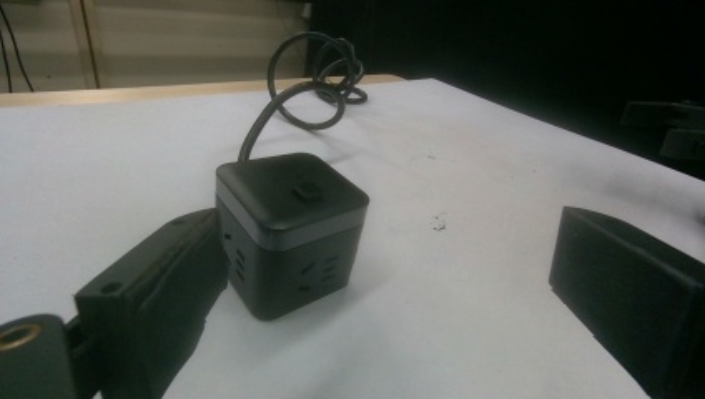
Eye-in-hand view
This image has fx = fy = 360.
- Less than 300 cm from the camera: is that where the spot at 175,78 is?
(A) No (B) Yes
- B
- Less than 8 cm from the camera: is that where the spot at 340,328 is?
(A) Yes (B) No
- B
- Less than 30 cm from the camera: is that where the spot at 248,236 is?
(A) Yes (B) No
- A
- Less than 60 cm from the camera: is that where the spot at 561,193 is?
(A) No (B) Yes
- B
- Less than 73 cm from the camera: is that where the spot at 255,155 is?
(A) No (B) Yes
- B
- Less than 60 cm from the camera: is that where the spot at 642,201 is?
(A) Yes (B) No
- A
